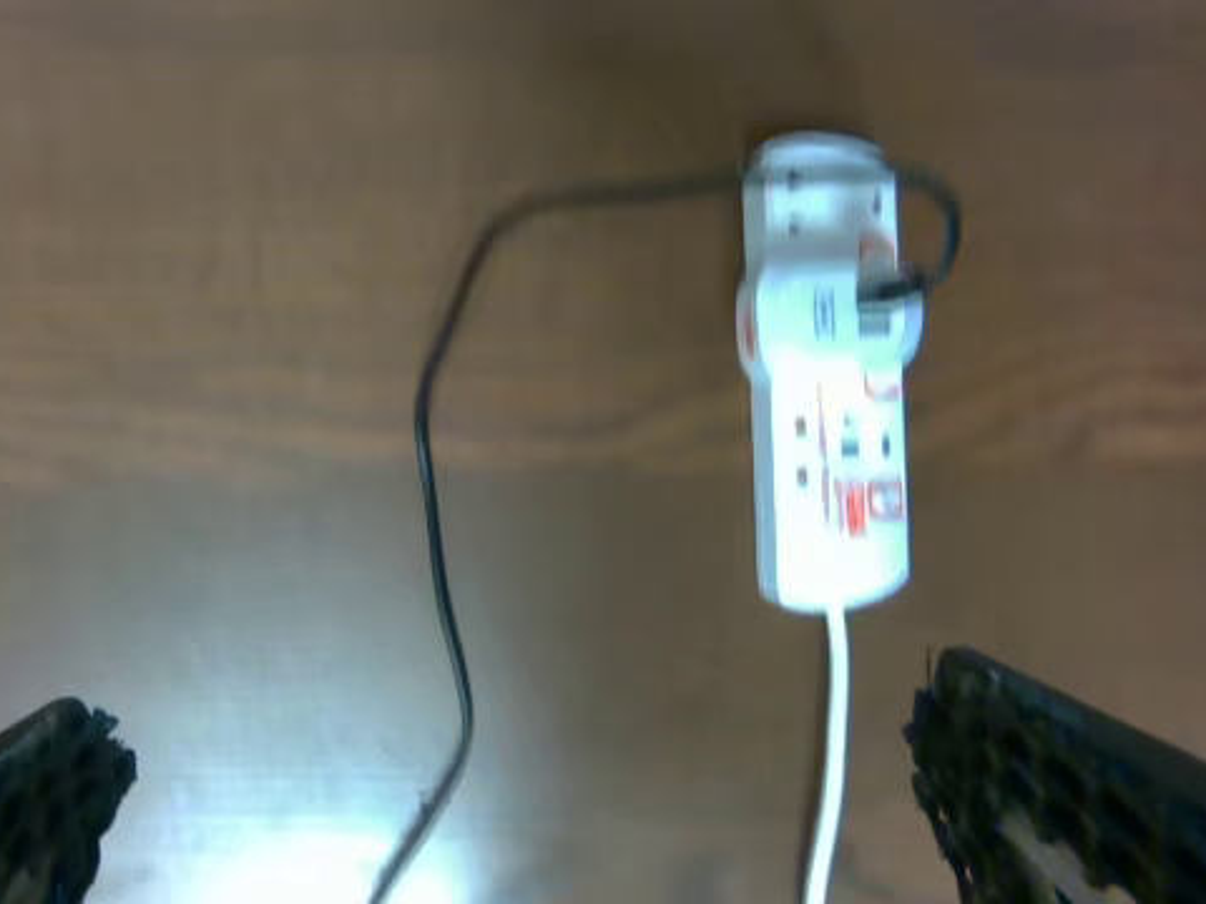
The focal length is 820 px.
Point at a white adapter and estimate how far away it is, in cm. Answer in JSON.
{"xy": [830, 337], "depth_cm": 32.7}
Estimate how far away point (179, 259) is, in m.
0.368
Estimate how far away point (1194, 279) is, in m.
0.400
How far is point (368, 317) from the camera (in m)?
0.374
